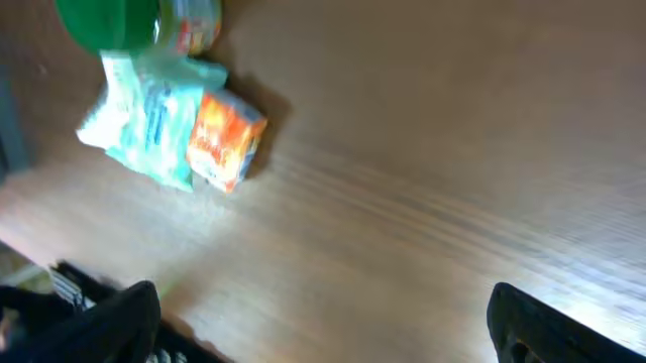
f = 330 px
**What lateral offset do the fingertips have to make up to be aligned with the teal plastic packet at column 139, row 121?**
15.1 centimeters left

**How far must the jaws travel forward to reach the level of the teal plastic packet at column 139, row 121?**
19.3 centimeters

